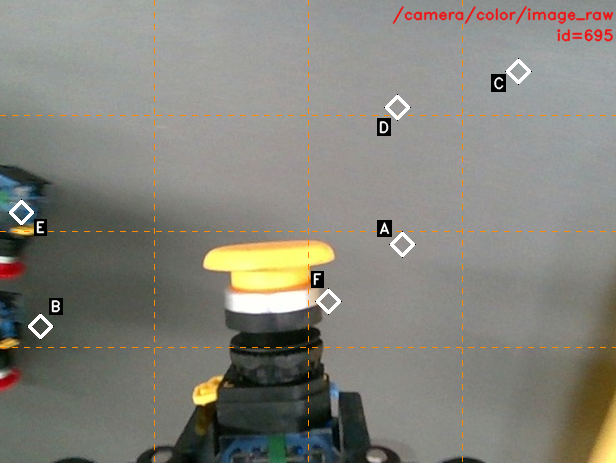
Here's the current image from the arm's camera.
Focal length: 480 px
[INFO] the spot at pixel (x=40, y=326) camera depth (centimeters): 38.1
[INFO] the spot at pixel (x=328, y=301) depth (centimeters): 34.5
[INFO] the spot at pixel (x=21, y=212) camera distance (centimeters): 33.5
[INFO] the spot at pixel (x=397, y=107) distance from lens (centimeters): 31.0
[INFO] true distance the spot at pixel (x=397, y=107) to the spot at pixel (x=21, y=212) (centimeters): 26.9
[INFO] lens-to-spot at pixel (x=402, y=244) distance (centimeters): 32.9
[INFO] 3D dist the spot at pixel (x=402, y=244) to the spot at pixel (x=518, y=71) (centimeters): 12.8
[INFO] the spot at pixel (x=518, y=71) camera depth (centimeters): 29.7
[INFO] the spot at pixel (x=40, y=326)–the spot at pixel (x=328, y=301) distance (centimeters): 23.7
